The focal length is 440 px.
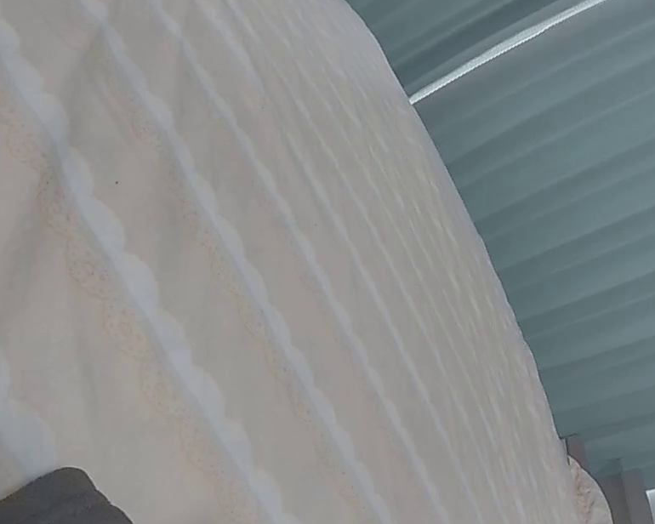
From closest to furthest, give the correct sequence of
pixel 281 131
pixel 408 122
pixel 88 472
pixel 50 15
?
pixel 88 472, pixel 50 15, pixel 281 131, pixel 408 122

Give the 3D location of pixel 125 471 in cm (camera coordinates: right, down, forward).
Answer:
(-7.3, 7.5, 13.7)

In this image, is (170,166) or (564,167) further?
(564,167)

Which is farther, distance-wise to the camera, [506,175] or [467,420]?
[506,175]

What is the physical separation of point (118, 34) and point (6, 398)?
23.5 centimetres

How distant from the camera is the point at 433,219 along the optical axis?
756 millimetres

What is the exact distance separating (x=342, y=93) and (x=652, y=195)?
4.124 feet

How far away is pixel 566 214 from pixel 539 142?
251mm

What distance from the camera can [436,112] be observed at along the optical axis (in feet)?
4.863

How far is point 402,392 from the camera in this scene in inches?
14.53

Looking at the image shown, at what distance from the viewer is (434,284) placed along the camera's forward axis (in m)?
0.585

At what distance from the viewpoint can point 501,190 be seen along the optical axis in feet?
4.869

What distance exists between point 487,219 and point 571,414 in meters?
0.864

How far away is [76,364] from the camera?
14.0cm

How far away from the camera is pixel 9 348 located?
0.121 meters

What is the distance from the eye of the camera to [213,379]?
195mm

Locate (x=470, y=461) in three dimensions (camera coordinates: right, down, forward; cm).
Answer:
(16.6, 21.6, 45.6)

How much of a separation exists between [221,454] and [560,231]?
5.050 ft

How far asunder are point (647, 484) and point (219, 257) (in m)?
2.247

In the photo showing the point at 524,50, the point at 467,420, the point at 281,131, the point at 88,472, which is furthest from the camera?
the point at 524,50

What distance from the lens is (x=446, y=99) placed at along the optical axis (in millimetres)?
1462

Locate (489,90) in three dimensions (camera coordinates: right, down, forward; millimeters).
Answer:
(529, -563, 1411)

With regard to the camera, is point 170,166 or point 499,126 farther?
point 499,126
